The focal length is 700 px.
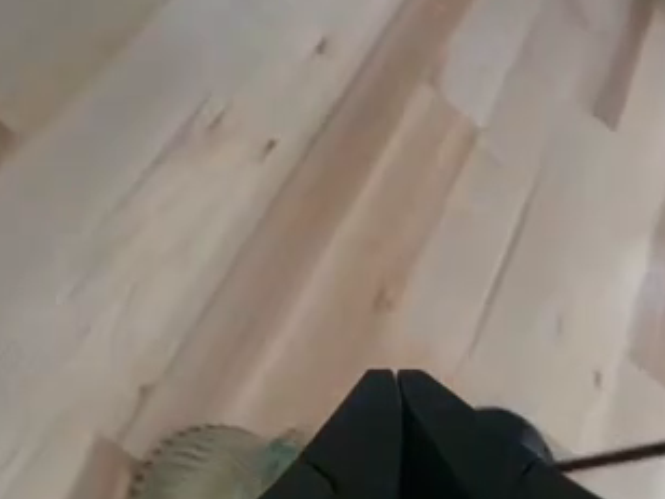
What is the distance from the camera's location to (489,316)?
36.2 cm

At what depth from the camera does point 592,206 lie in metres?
0.433

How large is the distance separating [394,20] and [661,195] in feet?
0.708

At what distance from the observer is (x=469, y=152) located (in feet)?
1.320

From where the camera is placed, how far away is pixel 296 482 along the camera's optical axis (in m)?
0.068

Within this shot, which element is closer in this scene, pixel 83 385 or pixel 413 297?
pixel 83 385

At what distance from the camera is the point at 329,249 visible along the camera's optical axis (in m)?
0.334

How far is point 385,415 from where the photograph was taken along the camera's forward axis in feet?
0.284

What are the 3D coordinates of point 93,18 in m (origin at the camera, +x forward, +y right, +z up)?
(0.325, -0.109, 0.106)

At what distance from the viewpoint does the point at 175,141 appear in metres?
0.320

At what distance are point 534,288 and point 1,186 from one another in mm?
268

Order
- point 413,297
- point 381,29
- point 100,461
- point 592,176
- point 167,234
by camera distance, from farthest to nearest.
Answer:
point 592,176 > point 381,29 > point 413,297 > point 167,234 > point 100,461

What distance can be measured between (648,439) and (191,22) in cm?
32.7

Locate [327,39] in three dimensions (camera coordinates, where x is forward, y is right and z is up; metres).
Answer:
(0.386, -0.003, 0.113)

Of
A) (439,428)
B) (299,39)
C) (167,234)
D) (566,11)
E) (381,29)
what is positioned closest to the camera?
(439,428)

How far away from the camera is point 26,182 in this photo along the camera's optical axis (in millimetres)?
281

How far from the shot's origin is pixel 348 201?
1.149 ft

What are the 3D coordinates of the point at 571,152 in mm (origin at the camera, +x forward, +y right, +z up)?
(445, 151, 61)

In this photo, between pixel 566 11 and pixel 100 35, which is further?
pixel 566 11

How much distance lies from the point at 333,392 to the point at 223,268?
7.2 cm

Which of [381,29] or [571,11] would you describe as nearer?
[381,29]

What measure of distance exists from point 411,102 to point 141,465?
244 mm

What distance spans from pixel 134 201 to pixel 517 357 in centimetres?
20.4
